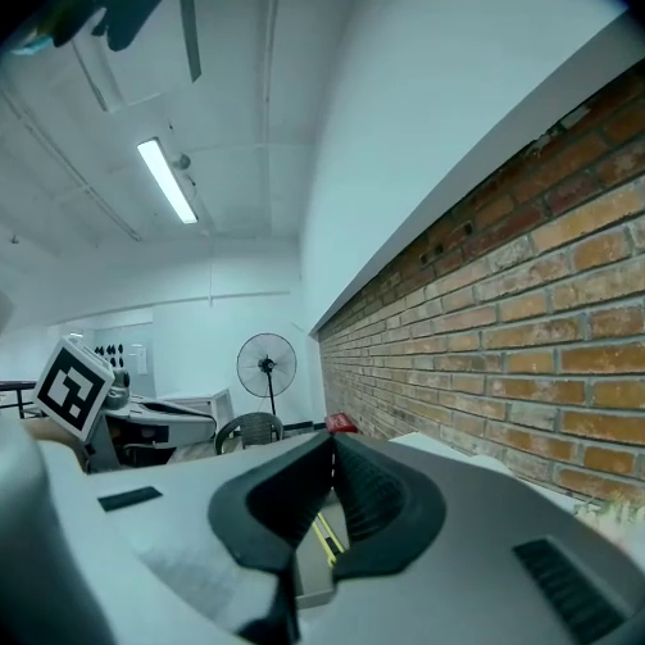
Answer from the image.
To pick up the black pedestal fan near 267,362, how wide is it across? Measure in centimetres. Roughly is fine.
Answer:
Approximately 72 cm
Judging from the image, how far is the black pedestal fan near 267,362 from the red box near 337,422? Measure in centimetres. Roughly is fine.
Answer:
Approximately 118 cm
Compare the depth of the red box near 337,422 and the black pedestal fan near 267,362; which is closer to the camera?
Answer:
The red box
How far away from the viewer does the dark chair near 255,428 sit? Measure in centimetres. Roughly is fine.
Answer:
Approximately 134 cm
